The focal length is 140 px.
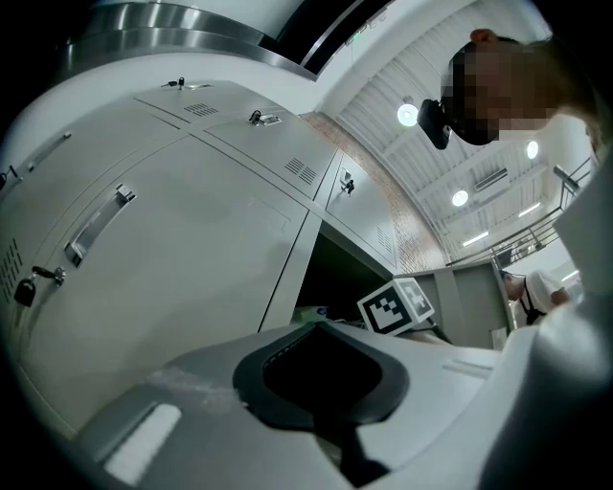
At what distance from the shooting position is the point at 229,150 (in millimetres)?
210

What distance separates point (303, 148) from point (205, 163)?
26.9cm

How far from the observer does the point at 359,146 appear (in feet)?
8.49

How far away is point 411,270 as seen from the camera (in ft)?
4.59

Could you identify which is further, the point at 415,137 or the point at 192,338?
the point at 415,137

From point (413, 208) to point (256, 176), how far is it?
12.476 feet

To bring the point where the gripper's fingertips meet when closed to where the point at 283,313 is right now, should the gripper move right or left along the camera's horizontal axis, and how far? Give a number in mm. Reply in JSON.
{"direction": "left", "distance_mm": 37}

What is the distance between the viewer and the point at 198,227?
5.57 inches

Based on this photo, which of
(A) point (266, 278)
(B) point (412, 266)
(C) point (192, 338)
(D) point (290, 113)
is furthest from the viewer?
(B) point (412, 266)

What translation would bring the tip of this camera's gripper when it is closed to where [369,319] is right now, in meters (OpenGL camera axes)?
(0.075, -0.047, -0.067)

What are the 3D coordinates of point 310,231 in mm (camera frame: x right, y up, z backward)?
(4, 25, -237)

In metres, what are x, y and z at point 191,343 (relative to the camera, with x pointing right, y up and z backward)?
(-0.107, -0.088, -0.095)

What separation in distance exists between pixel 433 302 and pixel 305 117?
258.5cm

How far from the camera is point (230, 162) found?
202 millimetres

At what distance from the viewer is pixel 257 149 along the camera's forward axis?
0.821 feet

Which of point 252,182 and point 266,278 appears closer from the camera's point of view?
point 266,278

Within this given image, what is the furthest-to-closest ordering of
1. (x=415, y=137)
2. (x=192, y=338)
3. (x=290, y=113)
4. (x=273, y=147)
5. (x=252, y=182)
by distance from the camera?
(x=415, y=137), (x=290, y=113), (x=273, y=147), (x=252, y=182), (x=192, y=338)

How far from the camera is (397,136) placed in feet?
8.57

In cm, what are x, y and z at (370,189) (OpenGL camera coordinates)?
(23.5, 21.9, -50.6)

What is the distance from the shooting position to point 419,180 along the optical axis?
3101mm

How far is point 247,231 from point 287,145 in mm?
274

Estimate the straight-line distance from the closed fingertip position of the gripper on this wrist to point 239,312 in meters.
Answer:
0.08

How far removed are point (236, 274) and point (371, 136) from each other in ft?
13.46

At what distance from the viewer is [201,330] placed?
106mm

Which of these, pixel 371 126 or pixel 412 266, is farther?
pixel 371 126

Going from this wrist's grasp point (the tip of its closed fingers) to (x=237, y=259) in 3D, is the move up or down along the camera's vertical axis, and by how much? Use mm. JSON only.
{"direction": "up", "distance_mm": 38}

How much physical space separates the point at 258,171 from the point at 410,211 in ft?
10.76
